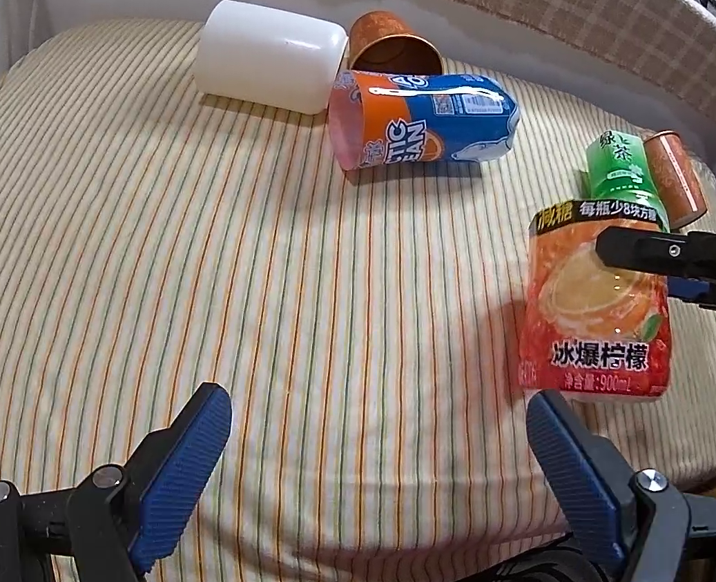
i need the depth for the spot at pixel (509, 279)
No need to be exact. Say it as you would aloud.
Two hundred sixty-one millimetres.
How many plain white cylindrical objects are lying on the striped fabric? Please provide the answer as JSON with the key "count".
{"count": 1}
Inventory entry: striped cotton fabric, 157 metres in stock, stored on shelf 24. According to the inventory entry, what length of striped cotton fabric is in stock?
157 metres
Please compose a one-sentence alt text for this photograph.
Assorted drink packaging and cups rest on a striped cloth surface, with black and blue gripper fingers visible in the foreground.
the depth at the spot at pixel (434, 404)? No need to be exact. Say it as you would aloud.
Two hundred ten millimetres.
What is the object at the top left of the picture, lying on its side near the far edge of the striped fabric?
It is a plain white cylindrical object resembling a container or a roll.
Any idea how far the striped table at (163, 269) is from the spot at pixel (358, 386)? No need to be exact. Say it as you would aloud.
One hundred nineteen millimetres.
Which object has the greater depth, the spot at pixel (150, 443) or the striped table at (163, 269)?
The striped table at (163, 269).
